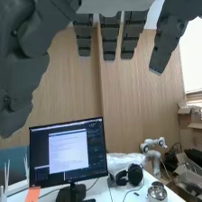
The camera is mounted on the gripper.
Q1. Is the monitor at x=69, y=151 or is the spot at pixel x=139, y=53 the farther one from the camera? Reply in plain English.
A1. Of the monitor at x=69, y=151 and the spot at pixel x=139, y=53, the one farther from the camera is the spot at pixel x=139, y=53.

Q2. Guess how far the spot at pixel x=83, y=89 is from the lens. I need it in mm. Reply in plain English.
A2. The distance from the camera to the spot at pixel x=83, y=89 is 2672 mm.

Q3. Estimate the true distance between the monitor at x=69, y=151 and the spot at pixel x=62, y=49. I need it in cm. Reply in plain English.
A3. Measured point to point, the monitor at x=69, y=151 and the spot at pixel x=62, y=49 are 216.1 cm apart.

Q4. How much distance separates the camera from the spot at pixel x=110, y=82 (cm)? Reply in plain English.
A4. The distance from the camera to the spot at pixel x=110, y=82 is 270.1 cm.

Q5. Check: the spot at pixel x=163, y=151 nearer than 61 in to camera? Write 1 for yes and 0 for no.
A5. 0

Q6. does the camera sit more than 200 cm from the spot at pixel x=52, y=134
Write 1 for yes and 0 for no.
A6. 0

